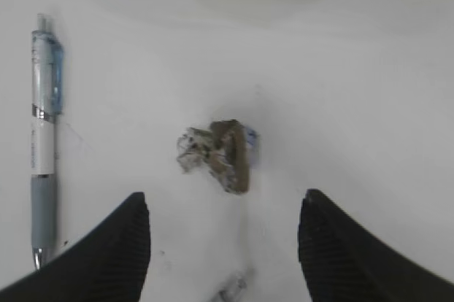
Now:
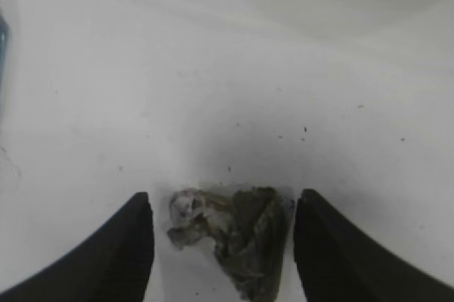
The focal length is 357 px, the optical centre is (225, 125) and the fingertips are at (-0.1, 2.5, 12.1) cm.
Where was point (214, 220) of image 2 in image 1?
[200, 140]
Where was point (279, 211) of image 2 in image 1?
[240, 132]
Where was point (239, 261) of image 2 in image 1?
[215, 158]
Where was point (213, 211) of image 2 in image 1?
[199, 136]
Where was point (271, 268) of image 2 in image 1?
[237, 164]
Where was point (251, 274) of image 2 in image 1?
[224, 165]
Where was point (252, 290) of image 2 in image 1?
[230, 182]
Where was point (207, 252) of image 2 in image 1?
[204, 172]
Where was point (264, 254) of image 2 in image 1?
[230, 154]
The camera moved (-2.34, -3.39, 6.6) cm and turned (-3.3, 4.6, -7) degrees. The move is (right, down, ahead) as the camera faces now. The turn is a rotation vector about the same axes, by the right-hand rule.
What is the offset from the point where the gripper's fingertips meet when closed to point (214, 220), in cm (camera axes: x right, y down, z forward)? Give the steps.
Match in image 1: (200, 140)
Lens distortion: small
Corrected for the turn = (200, 140) rotated by (3.3, -4.6, 7) degrees = (171, 115)
Shift in y = 115 − 220 = -105 px
Pixels from centre = 115 − 125 = -10 px
Depth = (focal length × move down − pixels from centre × move ahead) / shift = (357 × (-3.39) − (-10) × 6.6) / (-105) = (-1210.23 − (-66)) / (-105) = -1144.23 / (-105) = 10.9 cm
Right of the camera = (x − centre x) × depth / focal length = (214 − 225) × 10.9 / 357 = -0.3 cm
Down from the camera = (y − centre y) × depth / focal length = (220 − 125) × 10.9 / 357 = 2.9 cm
Offset = (right, down, depth) − fingertips = (-0.3, 2.9, 10.9) − (-0.1, 2.5, 12.1) = (-0.2, 0.4, -1.2) cm
Between the fingers? yes
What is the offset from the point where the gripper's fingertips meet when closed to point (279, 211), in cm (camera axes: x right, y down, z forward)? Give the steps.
Match in image 1: (240, 132)
Lens distortion: small
Corrected for the turn = (240, 132) rotated by (3.3, -4.6, 7) degrees = (212, 111)
Shift in y = 111 − 211 = -100 px
Pixels from centre = 111 − 125 = -14 px
Depth = (focal length × move down − pixels from centre × move ahead) / shift = (357 × (-3.39) − (-14) × 6.6) / (-100) = (-1210.23 − (-92.4)) / (-100) = -1117.83 / (-100) = 11.2 cm
Right of the camera = (x − centre x) × depth / focal length = (279 − 225) × 11.2 / 357 = 1.7 cm
Down from the camera = (y − centre y) × depth / focal length = (211 − 125) × 11.2 / 357 = 2.7 cm
Offset = (right, down, depth) − fingertips = (1.7, 2.7, 11.2) − (-0.1, 2.5, 12.1) = (1.8, 0.2, -0.9) cm
Between the fingers? yes
